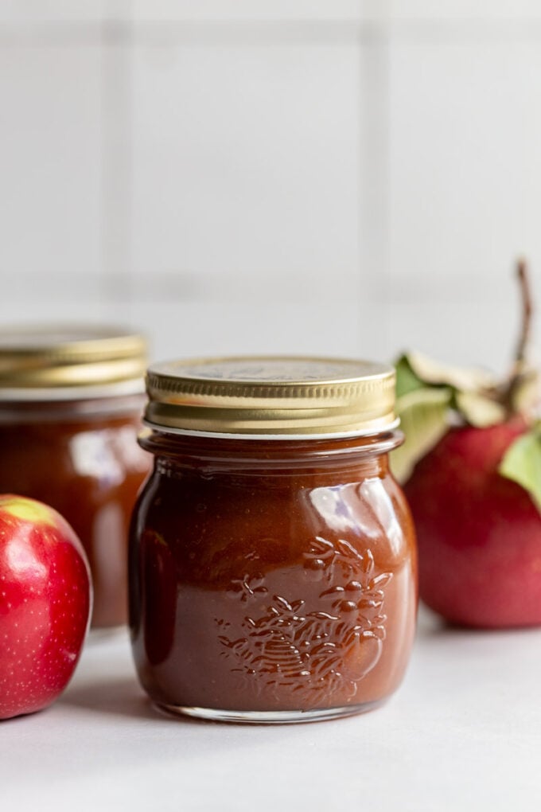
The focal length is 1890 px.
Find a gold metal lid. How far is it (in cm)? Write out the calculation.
Pixel: (272, 396)
Opposite edges: (148, 393), (393, 398)
Size in the image = √((393 − 148)² + (398 − 393)²) = 245 px
Actual size ≈ 7.0 cm
Distance from the camera = focal length × actual size / size in the image = 1890 × 7.0 / 245 = 54.0 cm
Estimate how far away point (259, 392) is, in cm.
53.2
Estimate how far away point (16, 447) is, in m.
0.618
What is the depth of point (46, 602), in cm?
54.4
